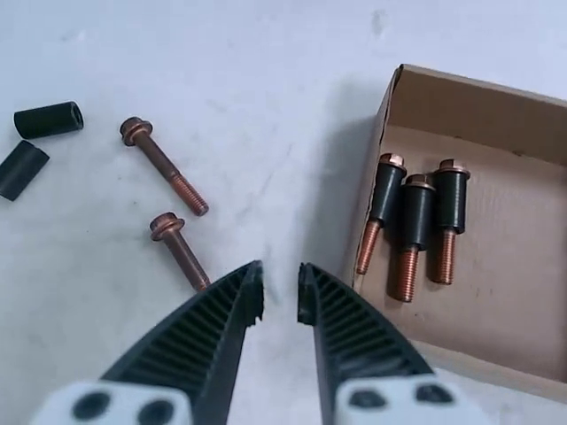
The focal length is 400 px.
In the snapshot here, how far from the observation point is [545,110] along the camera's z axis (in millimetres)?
225

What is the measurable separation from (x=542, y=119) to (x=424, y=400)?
216 mm

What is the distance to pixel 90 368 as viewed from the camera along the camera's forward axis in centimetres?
21.4

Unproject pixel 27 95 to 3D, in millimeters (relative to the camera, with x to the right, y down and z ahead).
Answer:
(-176, -79, 268)

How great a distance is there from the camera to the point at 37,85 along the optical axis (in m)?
0.271

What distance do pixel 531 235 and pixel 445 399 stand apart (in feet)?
0.713

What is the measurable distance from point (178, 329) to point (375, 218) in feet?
0.505

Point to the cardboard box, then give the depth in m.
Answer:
(496, 114), 0.236 m

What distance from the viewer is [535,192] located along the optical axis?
0.263 meters

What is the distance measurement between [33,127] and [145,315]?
132mm

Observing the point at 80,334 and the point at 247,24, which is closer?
the point at 80,334

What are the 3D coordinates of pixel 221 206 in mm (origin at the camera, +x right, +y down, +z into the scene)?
(-44, -4, 249)

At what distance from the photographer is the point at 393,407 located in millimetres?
72

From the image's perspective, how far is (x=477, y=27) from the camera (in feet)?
1.021

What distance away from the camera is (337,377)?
0.084 metres

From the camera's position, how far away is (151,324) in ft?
0.734
